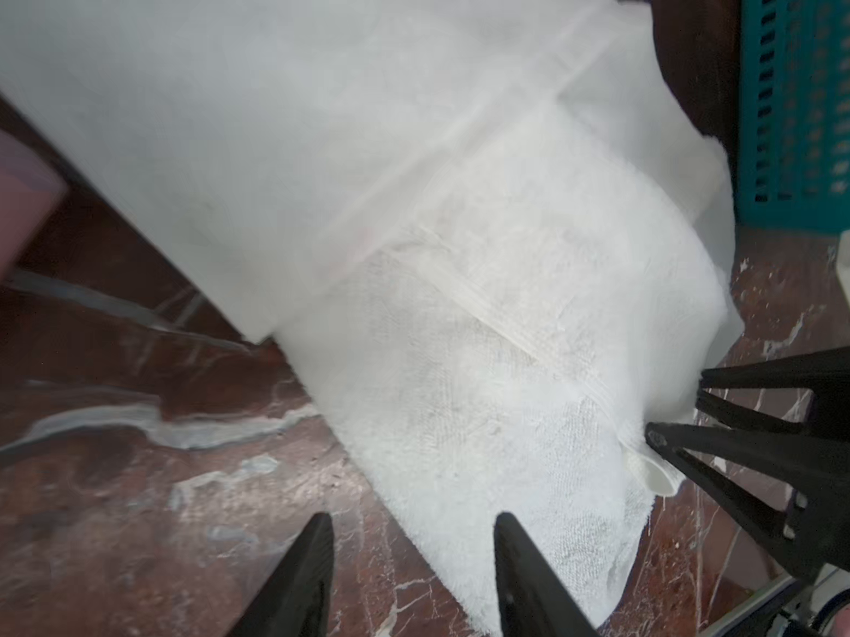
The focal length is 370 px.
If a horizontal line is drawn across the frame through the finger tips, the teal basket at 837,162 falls above it.
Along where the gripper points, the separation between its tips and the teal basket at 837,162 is 17.3 cm.
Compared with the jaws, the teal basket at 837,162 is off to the right.
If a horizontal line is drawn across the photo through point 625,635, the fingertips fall above it.
